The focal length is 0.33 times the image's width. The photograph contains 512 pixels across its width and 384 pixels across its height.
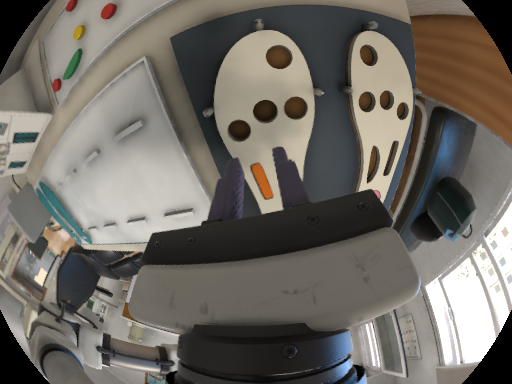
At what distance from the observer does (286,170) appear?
0.356 ft

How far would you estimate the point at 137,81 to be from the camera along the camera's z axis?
0.131 meters

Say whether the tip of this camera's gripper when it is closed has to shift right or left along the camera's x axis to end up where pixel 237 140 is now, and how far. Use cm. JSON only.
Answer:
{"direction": "left", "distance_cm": 2.0}

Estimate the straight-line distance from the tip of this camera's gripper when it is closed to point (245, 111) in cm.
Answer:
4.9

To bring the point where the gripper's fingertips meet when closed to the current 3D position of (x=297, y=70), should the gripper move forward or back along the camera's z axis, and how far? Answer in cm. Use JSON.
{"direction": "back", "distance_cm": 3.1}

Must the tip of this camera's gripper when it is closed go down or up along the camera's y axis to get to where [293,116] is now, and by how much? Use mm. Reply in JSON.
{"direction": "up", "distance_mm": 49}

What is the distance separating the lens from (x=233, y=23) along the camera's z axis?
99mm

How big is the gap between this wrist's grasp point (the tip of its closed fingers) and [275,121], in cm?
4.4

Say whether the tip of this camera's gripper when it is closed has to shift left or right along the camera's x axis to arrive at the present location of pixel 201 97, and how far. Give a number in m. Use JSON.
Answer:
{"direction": "left", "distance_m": 0.056}

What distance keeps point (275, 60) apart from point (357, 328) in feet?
14.075

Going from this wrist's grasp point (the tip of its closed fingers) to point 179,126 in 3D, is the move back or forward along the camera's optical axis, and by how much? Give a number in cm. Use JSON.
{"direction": "forward", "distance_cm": 2.7}

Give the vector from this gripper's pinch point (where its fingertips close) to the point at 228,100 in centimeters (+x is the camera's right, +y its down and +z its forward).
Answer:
(-2.7, -5.6, -1.2)

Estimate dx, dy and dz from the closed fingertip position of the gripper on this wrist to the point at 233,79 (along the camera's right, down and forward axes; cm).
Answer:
(-2.1, -7.2, -2.5)

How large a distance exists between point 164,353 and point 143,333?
126.99 inches

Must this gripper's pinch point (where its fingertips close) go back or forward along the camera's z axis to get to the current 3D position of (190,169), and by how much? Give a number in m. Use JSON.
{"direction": "forward", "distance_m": 0.056}

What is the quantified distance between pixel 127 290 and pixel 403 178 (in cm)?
435.9

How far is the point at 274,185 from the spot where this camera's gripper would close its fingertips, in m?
0.058

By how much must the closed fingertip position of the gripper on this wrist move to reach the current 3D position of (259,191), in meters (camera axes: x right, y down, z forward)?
(0.003, 0.026, 0.056)

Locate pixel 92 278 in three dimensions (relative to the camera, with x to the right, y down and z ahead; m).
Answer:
(-1.838, 0.973, 1.086)

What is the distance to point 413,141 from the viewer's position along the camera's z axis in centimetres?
94.1
